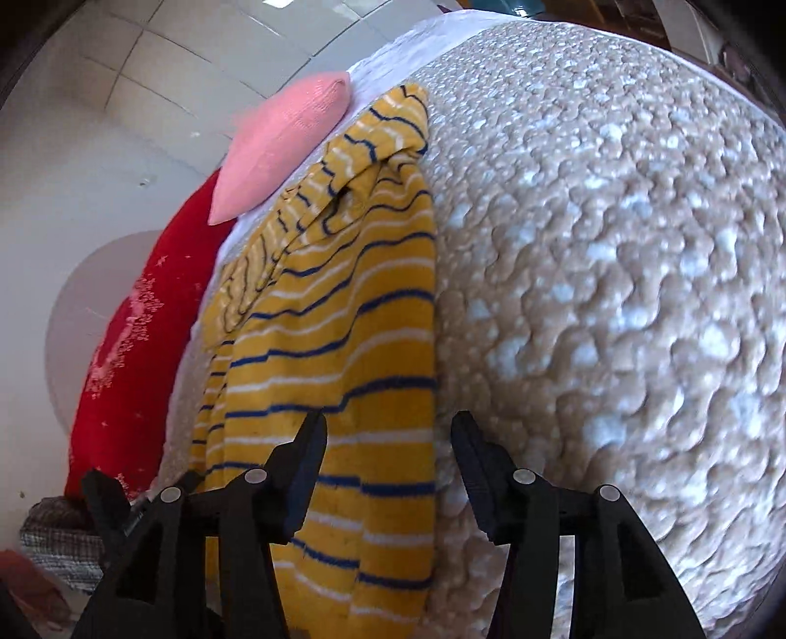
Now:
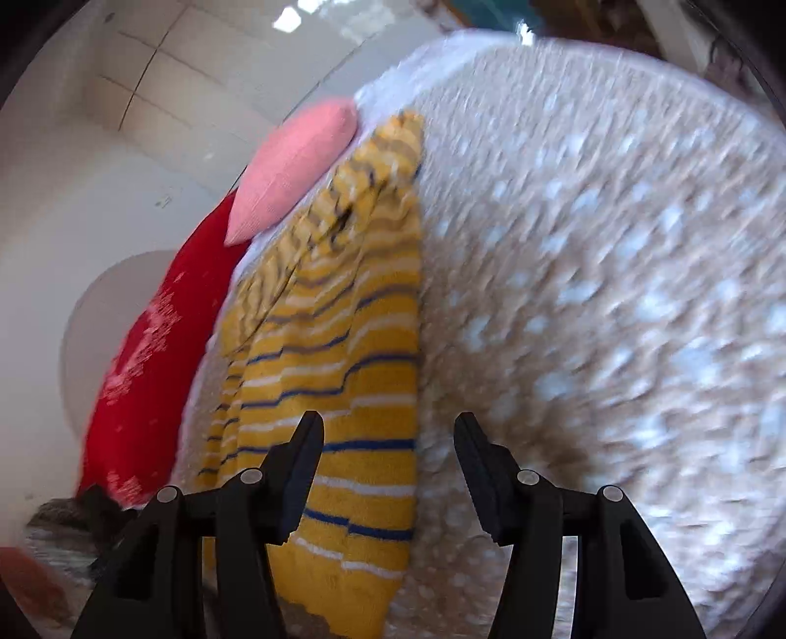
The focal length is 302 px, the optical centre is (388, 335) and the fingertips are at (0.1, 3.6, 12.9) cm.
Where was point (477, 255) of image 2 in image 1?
[506, 255]
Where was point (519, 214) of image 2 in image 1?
[556, 211]
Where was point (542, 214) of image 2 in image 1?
[584, 214]
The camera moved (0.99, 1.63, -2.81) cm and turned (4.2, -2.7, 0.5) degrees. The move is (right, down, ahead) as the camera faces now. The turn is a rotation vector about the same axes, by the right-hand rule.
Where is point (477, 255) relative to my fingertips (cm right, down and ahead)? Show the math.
Same point in image 1: (506, 255)
Lens distortion: too large to triangulate
Depth ≈ 14.7 cm
Right of the camera ≈ 4.6 cm
Down from the camera ≈ -4.1 cm
From the fingertips = (right, down, depth) - fingertips = (4.6, -4.1, 14.7) - (0.1, 3.6, 12.9) = (4.5, -7.7, 1.8) cm
Is that point where the fingertips would close? no
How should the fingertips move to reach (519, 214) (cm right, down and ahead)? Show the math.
Same point in image 1: (556, 211)
Lens distortion: too large to triangulate
Depth ≈ 13.8 cm
Right of the camera ≈ 6.8 cm
Down from the camera ≈ -6.3 cm
From the fingertips = (right, down, depth) - fingertips = (6.8, -6.3, 13.8) - (0.1, 3.6, 12.9) = (6.7, -9.9, 0.9) cm
Is that point where the fingertips would close? no
